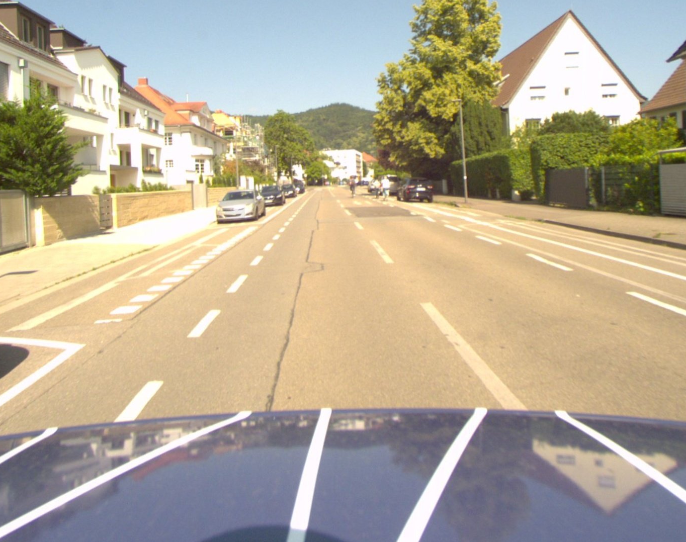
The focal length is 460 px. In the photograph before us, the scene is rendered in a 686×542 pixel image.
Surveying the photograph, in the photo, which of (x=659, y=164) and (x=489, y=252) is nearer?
(x=489, y=252)

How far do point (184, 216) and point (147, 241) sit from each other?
9.16 metres

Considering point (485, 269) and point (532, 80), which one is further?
point (532, 80)

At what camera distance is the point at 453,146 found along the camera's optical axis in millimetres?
33954

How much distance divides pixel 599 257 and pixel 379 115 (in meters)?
30.6

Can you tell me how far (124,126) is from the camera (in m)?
31.0

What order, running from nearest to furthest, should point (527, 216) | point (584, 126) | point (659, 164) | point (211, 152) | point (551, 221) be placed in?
point (659, 164) < point (551, 221) < point (527, 216) < point (584, 126) < point (211, 152)

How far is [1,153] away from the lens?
11.0 meters

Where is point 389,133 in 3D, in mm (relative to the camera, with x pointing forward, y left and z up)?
(38140, -3909, 11800)

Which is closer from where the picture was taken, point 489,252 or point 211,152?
point 489,252

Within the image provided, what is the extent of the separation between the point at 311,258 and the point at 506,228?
326 inches

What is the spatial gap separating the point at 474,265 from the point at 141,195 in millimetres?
15211

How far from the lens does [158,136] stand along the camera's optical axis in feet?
105

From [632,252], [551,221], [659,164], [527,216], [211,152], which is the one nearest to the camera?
[632,252]

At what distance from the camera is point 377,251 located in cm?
1087

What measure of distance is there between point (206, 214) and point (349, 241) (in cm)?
1363

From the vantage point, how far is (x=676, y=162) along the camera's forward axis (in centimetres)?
1430

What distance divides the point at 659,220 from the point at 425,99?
23.6 metres

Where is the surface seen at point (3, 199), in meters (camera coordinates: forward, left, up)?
(11.08, 8.57, 1.78)

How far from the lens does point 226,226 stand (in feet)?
61.5

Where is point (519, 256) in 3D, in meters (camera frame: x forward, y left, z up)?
(10.11, -3.77, 0.37)

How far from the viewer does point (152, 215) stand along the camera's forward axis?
20280mm

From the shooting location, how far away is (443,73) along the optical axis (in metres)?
35.9
